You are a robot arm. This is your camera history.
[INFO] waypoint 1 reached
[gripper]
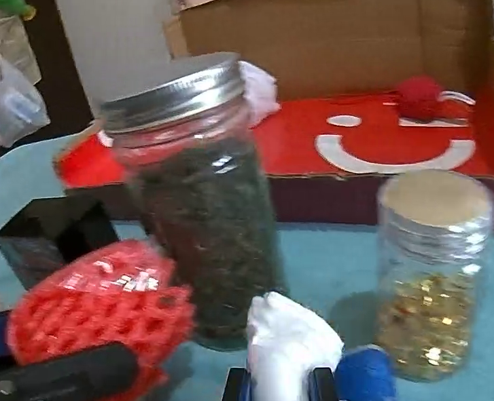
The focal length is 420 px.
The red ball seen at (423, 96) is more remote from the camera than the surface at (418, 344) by 0.22m.
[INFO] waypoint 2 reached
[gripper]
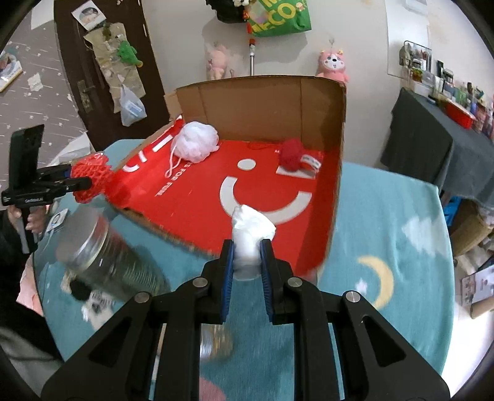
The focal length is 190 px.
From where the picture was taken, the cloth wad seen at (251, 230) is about 0.12m away.
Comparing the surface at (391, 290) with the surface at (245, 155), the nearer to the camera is the surface at (391, 290).
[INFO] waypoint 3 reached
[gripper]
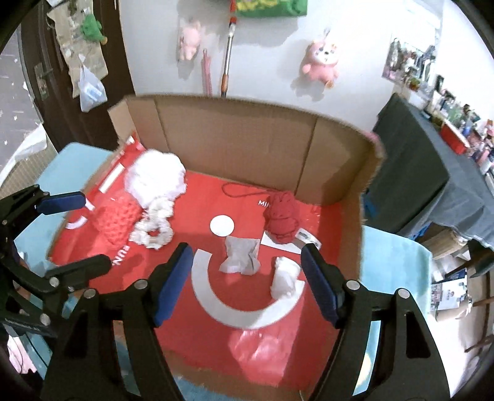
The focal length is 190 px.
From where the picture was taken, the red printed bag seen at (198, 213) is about 0.26m away.
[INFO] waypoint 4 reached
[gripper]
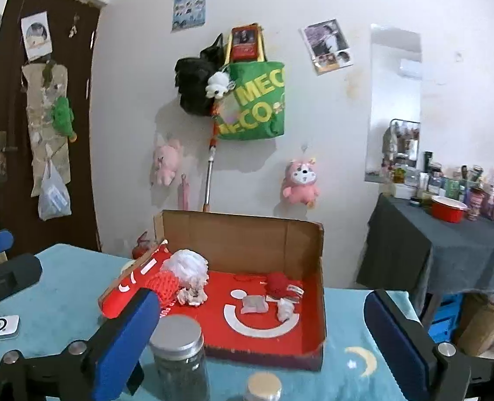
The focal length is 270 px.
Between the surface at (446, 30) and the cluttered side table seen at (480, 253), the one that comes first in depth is the cluttered side table seen at (480, 253).
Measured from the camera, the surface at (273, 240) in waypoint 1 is 0.18m away.
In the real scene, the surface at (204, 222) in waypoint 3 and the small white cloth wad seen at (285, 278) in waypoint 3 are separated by 0.13m, point to point.
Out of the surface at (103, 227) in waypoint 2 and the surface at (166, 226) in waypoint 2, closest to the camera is the surface at (103, 227) in waypoint 2.
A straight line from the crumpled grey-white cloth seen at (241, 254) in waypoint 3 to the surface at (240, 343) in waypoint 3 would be 0.11m long.
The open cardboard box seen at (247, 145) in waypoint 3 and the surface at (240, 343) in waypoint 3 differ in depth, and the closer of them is the surface at (240, 343) in waypoint 3.
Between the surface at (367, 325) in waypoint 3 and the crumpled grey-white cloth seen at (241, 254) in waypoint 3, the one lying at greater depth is the crumpled grey-white cloth seen at (241, 254) in waypoint 3.
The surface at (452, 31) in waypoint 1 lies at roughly 0.38m from the camera.
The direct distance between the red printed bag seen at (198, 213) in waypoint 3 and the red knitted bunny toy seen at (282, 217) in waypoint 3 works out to 0.12m.
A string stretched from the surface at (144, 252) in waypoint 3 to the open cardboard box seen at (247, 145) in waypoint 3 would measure 0.20m.
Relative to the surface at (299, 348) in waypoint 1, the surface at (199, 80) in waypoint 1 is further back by 0.02m.
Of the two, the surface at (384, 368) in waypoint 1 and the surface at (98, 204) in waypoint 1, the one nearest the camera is the surface at (384, 368) in waypoint 1.
